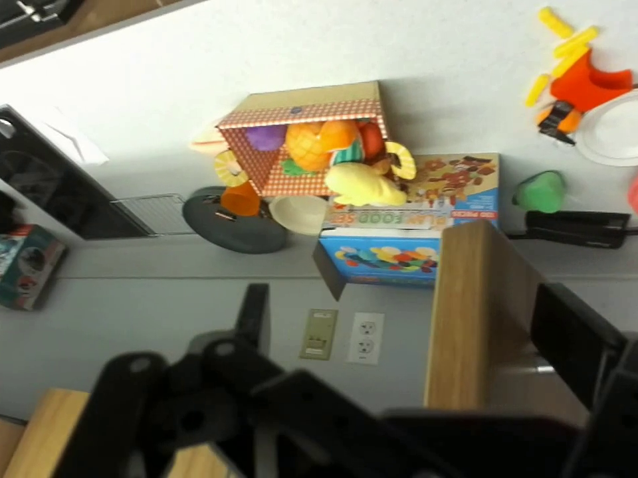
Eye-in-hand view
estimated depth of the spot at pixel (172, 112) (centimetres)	92.1
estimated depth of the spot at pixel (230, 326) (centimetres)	119.2
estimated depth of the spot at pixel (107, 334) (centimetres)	134.9
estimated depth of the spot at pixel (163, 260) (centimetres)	140.7
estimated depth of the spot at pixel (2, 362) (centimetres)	146.8
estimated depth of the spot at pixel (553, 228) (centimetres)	91.1
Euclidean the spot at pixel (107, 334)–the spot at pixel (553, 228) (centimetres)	114.9
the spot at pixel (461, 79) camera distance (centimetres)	71.8
